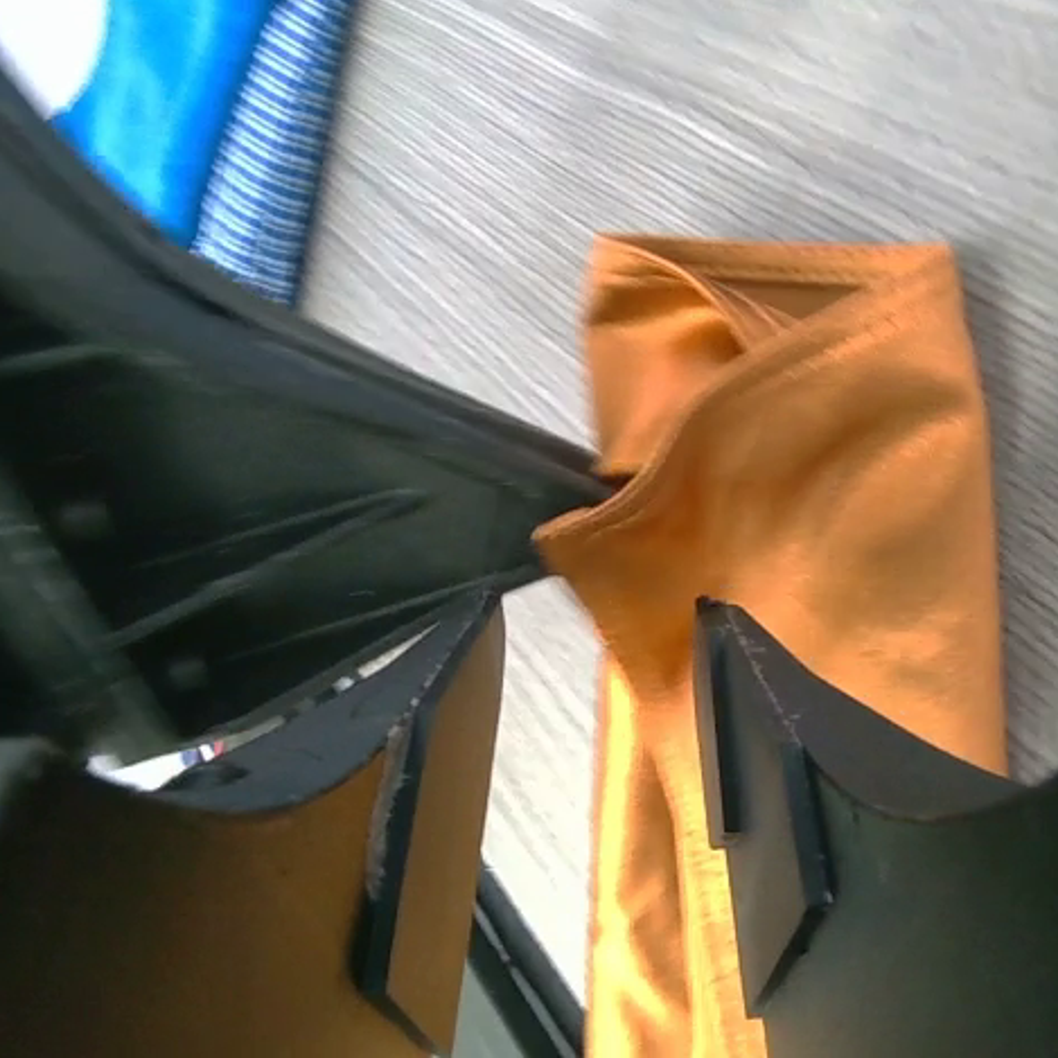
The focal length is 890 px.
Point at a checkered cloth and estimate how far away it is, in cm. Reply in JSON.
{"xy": [258, 201], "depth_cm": 31.1}
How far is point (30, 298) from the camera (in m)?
0.101
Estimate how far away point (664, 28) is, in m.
0.200
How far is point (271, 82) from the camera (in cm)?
29.6
